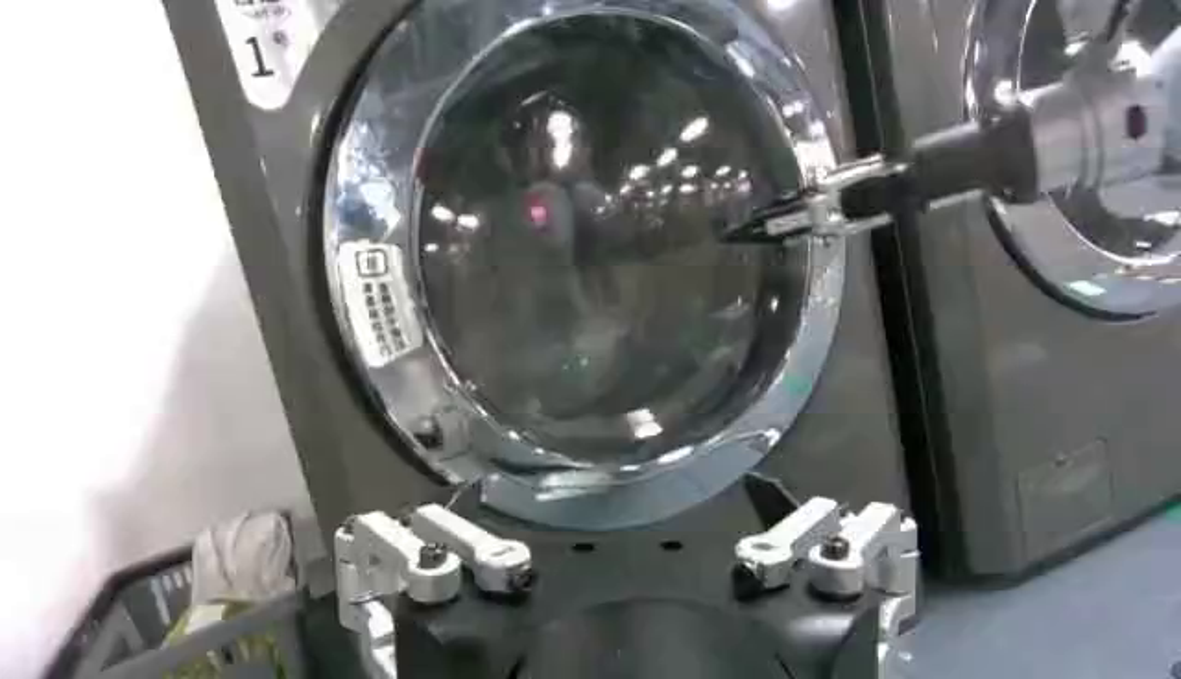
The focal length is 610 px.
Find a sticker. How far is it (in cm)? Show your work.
Location: (382, 320)
Opposite edges: (365, 243), (394, 360)
Apparent span = sqrt((394 - 365)^2 + (360 - 243)^2) = 121 px
Physical span ≈ 10.3 cm
Distance = focal length * physical span / apparent span = 610 * 10.3 / 121 = 51.9 cm
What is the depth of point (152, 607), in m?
1.078
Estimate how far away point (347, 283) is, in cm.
52.1
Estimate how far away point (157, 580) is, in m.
1.088
